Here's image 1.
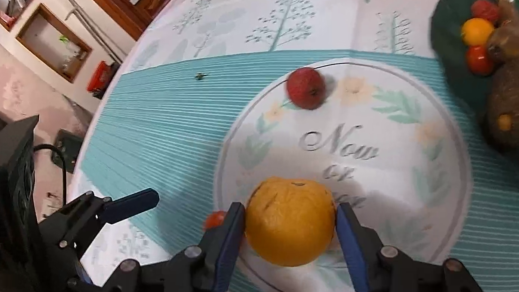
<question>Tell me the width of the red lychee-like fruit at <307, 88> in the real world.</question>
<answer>~3.2 cm</answer>
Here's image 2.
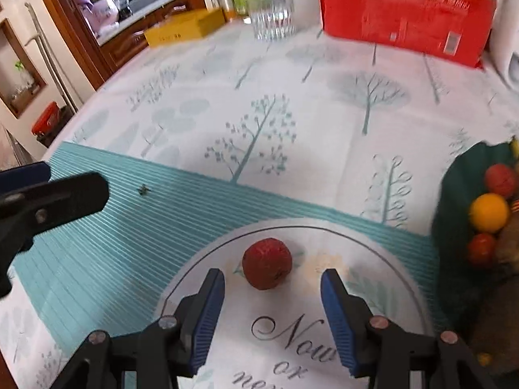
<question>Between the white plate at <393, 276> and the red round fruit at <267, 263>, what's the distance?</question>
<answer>~8.7 cm</answer>
